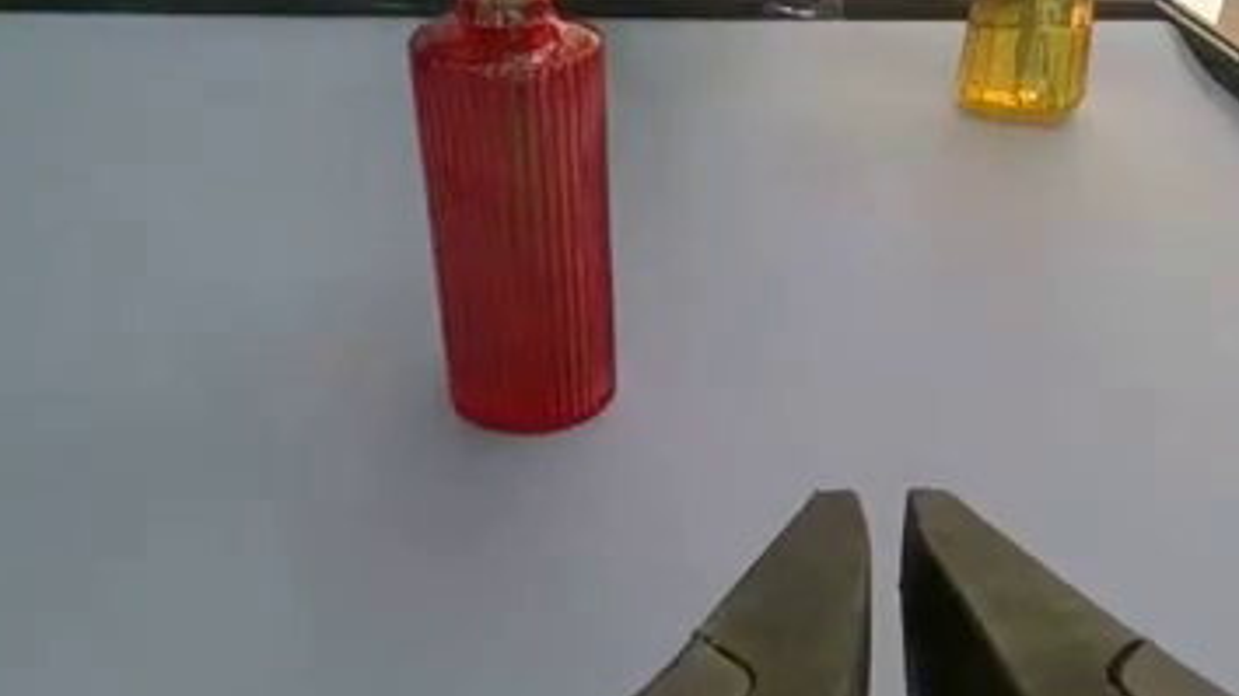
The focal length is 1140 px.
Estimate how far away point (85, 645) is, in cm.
28.5
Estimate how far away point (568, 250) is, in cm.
32.7
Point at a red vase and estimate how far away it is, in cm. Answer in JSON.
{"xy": [509, 68], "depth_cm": 29.0}
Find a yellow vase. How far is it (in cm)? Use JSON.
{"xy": [1023, 64], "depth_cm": 59.8}
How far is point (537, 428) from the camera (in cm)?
36.2
